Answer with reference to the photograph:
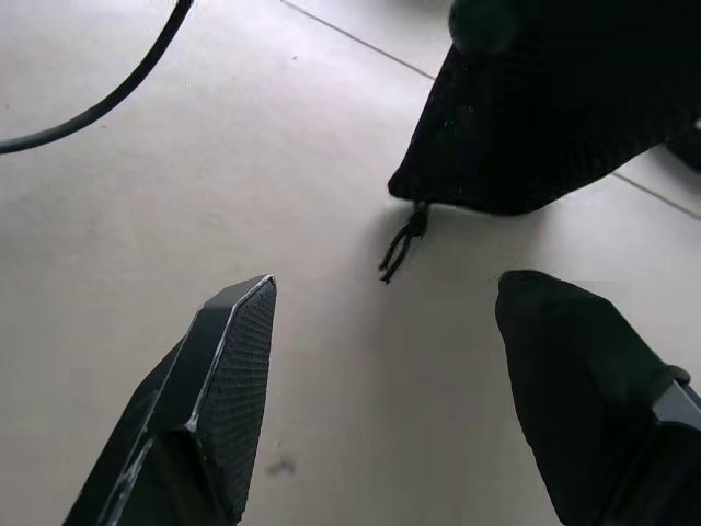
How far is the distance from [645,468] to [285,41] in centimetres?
31.0

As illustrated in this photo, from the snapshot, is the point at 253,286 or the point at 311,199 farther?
the point at 311,199

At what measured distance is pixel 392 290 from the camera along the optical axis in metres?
0.175

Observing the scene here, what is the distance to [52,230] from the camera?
0.191 metres

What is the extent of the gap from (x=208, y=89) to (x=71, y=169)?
91 mm

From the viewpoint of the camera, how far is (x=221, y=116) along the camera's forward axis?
0.243 metres

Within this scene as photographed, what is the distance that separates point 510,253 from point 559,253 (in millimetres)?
21

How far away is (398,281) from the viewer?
178 millimetres

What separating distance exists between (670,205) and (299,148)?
18.5cm

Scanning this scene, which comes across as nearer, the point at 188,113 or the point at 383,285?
the point at 383,285

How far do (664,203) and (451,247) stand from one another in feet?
0.366

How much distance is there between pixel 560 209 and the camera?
203 millimetres

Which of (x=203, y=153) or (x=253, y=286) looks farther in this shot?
(x=203, y=153)

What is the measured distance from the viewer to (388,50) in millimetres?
294

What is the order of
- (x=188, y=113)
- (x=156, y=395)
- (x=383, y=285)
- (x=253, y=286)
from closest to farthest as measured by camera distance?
(x=156, y=395) → (x=253, y=286) → (x=383, y=285) → (x=188, y=113)

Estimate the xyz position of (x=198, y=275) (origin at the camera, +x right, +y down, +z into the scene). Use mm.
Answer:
(-59, 6, 178)

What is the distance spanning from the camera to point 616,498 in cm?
6.2

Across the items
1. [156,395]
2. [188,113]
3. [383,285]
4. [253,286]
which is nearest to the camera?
[156,395]

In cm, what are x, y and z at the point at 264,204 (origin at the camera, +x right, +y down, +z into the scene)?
(-3.7, -2.6, 20.3)

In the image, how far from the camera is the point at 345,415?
138 millimetres

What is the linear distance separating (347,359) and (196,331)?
0.089 m

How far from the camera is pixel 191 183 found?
0.688 ft

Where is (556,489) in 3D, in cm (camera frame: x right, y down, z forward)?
(3.6, 3.8, 7.2)
